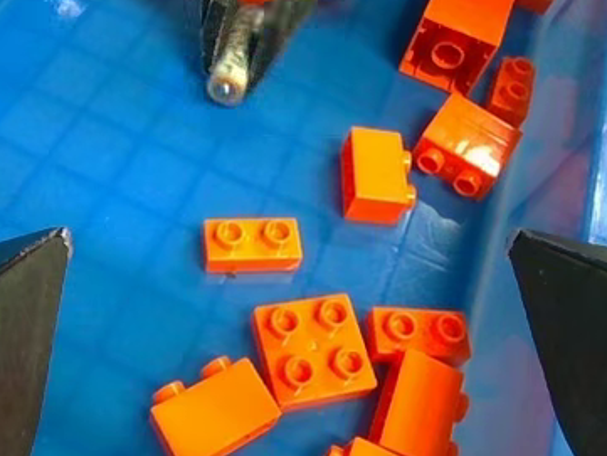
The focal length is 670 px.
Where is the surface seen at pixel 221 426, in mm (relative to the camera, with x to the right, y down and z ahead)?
(-21, 50, 165)

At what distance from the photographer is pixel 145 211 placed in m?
0.206

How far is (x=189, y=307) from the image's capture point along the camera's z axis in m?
0.193

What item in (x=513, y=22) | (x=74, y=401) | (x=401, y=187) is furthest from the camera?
(x=513, y=22)

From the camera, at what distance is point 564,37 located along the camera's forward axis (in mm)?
263

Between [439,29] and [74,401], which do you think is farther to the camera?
[439,29]

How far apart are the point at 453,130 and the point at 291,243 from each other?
0.246ft

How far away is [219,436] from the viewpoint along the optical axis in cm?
16.4

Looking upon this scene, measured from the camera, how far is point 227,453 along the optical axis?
0.171m

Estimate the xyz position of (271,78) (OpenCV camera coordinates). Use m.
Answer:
(-0.012, -0.056, 0.245)

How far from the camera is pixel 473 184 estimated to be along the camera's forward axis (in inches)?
9.13

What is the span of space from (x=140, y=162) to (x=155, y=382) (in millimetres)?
74

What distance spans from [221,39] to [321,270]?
87mm

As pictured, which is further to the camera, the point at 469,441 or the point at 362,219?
the point at 362,219

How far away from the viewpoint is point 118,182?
8.21 inches

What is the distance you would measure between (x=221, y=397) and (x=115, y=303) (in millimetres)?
44

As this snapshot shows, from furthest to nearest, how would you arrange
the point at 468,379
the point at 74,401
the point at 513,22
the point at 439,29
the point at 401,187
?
the point at 513,22 → the point at 439,29 → the point at 401,187 → the point at 468,379 → the point at 74,401

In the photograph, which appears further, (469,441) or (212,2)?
(212,2)

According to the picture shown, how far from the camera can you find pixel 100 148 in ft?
0.699

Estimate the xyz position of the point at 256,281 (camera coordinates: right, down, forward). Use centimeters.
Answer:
(-1.5, 1.6, 20.2)

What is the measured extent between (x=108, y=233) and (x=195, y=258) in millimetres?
28

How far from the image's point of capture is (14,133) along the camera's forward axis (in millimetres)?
208

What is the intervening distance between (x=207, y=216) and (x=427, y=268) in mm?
72
